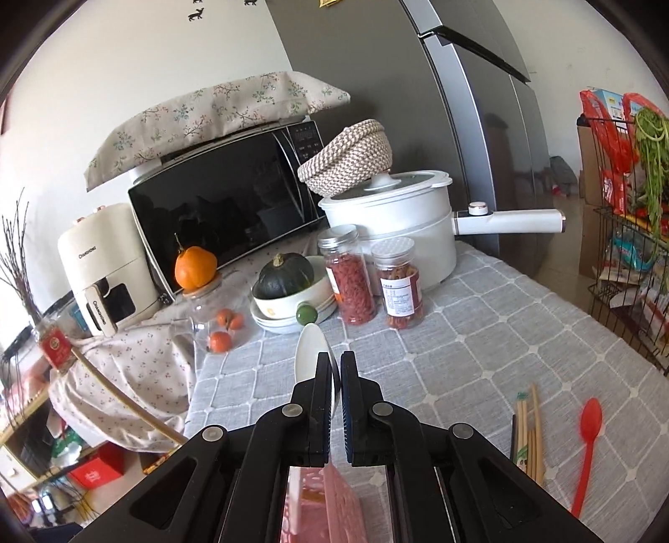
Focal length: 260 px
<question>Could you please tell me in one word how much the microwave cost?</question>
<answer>Unknown</answer>
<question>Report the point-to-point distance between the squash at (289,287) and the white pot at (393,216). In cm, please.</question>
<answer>19.8 cm</answer>
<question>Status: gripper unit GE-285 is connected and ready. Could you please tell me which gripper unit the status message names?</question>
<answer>Unit GE-285</answer>
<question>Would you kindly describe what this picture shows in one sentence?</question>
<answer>A black gripper reaches over a table with a grey patterned cloth, where a white pot, jars, small pumpkins, chopsticks and a red spoon are set out, with a microwave and a fridge behind.</answer>
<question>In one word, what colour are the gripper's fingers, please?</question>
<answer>Black</answer>
